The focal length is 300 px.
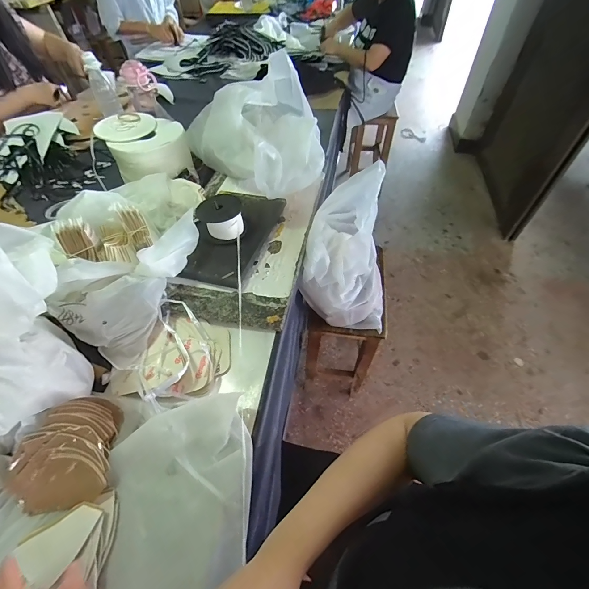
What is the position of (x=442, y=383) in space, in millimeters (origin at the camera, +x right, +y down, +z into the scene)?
(617, 372, 1271)

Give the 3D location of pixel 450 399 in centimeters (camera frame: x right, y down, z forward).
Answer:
(63.1, 42.6, 123.2)

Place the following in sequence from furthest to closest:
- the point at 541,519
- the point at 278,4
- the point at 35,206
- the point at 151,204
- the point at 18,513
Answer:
1. the point at 278,4
2. the point at 35,206
3. the point at 151,204
4. the point at 18,513
5. the point at 541,519

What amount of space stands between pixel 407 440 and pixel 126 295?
472 mm

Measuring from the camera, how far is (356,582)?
0.35 metres

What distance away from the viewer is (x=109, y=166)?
0.91m

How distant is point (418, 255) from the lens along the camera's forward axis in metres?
1.70

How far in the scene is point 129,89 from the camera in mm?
1023

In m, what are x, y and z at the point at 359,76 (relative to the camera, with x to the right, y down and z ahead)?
(0.325, -1.092, 1.521)

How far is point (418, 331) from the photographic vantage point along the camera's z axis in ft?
4.59

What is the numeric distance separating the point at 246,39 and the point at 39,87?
1.01 meters

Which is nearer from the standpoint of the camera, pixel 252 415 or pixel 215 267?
pixel 252 415

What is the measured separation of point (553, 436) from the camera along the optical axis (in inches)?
8.09

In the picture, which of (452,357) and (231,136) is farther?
(452,357)

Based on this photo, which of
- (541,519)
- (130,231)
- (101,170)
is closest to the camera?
(541,519)

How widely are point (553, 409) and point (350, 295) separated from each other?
1.12 metres

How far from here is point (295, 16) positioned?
1980 millimetres

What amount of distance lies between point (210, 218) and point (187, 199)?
3.98 inches

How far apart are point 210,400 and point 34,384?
230mm

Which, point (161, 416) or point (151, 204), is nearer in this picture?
point (161, 416)

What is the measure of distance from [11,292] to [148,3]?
2036mm

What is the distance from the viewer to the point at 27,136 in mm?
894

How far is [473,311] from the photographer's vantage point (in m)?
1.53
